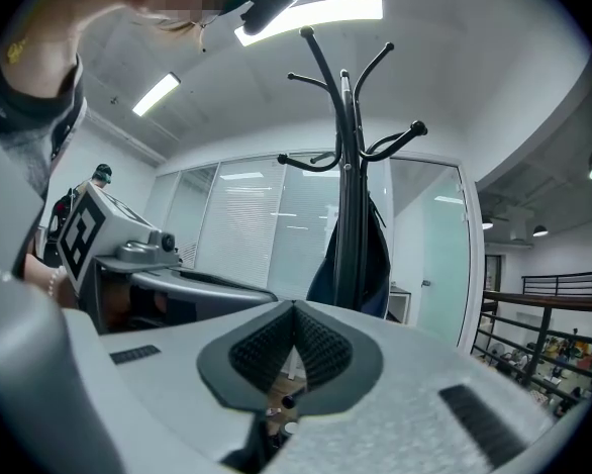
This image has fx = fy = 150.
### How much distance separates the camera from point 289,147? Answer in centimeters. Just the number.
170

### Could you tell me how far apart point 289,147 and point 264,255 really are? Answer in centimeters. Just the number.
133

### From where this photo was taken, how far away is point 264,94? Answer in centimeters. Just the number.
192

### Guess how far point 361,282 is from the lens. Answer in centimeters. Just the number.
21

